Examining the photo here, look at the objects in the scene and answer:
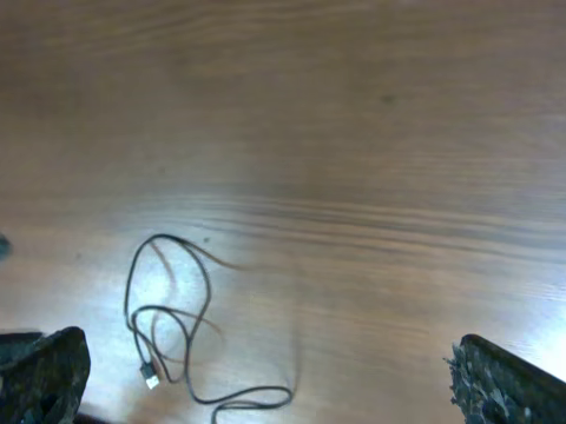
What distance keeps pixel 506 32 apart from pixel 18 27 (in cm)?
42.5

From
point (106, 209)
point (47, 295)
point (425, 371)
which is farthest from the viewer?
point (47, 295)

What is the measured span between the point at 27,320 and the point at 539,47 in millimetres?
647

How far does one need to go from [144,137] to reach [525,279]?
32.9 centimetres

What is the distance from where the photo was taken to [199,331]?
0.404 meters

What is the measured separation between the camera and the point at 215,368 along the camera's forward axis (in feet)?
1.358

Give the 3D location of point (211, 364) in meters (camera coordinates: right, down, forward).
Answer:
(-0.078, 0.166, 0.414)

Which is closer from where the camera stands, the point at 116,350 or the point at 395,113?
the point at 395,113

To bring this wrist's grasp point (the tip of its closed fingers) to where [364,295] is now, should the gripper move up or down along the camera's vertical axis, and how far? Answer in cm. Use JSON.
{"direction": "down", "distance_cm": 3.4}

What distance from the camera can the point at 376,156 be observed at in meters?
0.278

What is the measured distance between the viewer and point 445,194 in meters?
0.269

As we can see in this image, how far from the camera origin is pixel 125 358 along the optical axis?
47.0 cm

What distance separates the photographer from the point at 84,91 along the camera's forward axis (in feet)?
1.186

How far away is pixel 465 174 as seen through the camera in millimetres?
260

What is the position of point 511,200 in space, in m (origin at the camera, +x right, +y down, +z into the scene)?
(0.151, -0.007, 0.255)

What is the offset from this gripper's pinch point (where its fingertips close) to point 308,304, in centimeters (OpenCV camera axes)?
(2.5, 4.8, 24.7)

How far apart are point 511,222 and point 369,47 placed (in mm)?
151

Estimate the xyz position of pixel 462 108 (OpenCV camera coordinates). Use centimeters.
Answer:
(11.6, -6.7, 24.9)

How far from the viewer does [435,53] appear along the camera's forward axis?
9.62 inches

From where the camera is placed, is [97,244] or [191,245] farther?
[97,244]

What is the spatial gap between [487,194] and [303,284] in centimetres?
16.1

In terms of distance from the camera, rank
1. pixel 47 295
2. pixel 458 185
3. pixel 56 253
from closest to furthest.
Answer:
pixel 458 185, pixel 56 253, pixel 47 295

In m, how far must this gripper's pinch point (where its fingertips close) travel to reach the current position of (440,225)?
0.217

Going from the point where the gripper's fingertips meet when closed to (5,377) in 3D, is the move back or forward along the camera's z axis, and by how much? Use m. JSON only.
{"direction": "back", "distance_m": 0.029}

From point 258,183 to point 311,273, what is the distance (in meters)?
0.090

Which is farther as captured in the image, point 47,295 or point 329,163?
point 47,295

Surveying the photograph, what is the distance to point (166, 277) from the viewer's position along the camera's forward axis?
398mm
